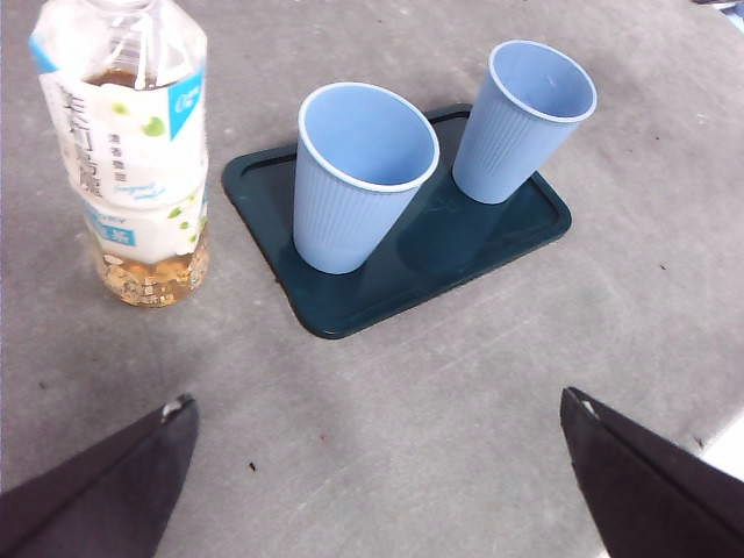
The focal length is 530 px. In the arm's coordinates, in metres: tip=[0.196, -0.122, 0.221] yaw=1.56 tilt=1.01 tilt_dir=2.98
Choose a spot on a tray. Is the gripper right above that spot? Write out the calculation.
Tray: pixel (350, 307)
Where the gripper would land: (298, 554)
Error right in the image: about 0.021 m
Error up in the image: about 0.150 m
Image right, in the arm's axes = (cos(yaw), sin(yaw)) = (cos(1.56), sin(1.56)) = (0.011, 1.000)
Image up, in the arm's axes = (-sin(yaw), cos(yaw)) = (-1.000, 0.011)
Move = error right * image right + error up * image up = 0.021 * (0.011, 1.000) + 0.150 * (-1.000, 0.011) = (-0.150, 0.023) m
Target = tip + move = (0.196, -0.122) + (-0.150, 0.023) = (0.046, -0.099) m
Distance to move = sqrt((-0.150)^2 + 0.023^2) = 0.152 m
Lined up (within 0.02 m)? 0.152 >= 0.02, so no
